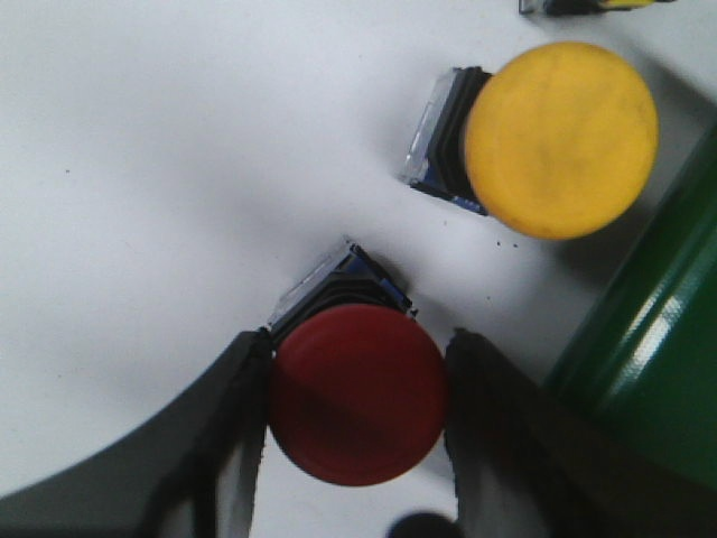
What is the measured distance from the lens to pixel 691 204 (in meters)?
0.123

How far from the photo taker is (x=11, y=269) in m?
0.172

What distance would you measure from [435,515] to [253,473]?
0.388ft

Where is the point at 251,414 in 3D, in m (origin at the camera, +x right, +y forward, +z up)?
(-0.020, 0.105, -0.032)

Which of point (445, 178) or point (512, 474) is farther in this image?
point (445, 178)

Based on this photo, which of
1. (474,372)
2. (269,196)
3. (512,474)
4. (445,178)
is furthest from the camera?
(269,196)

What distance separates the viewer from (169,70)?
0.167 m

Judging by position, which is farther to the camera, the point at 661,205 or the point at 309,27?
the point at 309,27

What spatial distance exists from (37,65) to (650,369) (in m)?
0.183

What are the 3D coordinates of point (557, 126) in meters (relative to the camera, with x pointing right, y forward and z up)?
(0.038, 0.106, 0.023)

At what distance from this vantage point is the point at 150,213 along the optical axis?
0.568 feet

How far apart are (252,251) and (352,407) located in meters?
0.080

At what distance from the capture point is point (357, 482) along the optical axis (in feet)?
0.375

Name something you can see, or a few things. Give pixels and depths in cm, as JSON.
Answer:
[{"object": "yellow button", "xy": [560, 139], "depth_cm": 10.6}, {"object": "green conveyor belt", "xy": [650, 349], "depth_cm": 12.4}, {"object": "white bench", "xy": [147, 168], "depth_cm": 17.1}]

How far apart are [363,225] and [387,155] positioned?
24mm

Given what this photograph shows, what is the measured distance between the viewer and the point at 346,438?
0.113 metres

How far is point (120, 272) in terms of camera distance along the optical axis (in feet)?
0.575

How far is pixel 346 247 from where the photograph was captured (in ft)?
0.569
